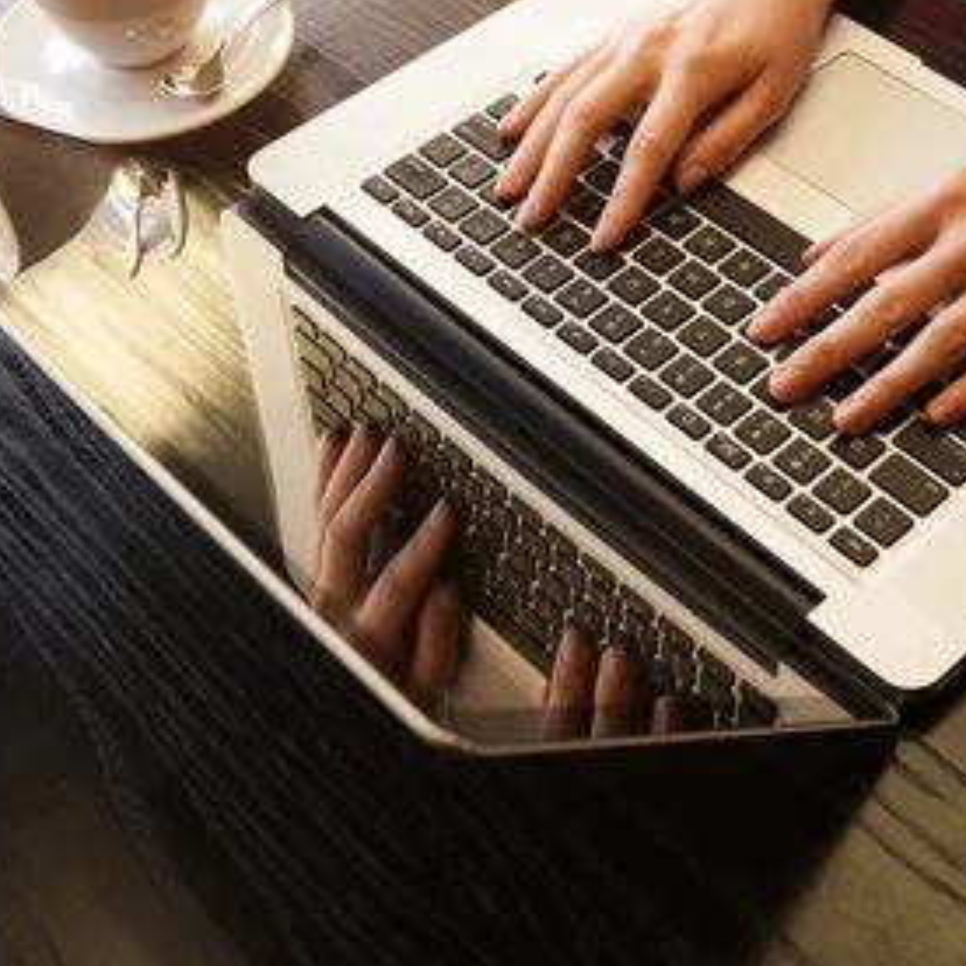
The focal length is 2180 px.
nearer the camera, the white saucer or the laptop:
The laptop.
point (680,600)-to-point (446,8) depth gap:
9 inches.
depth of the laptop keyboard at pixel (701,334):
32 inches.
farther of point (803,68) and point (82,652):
Point (803,68).
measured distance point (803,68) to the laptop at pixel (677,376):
7 inches.
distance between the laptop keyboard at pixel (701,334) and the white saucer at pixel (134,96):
11 inches.
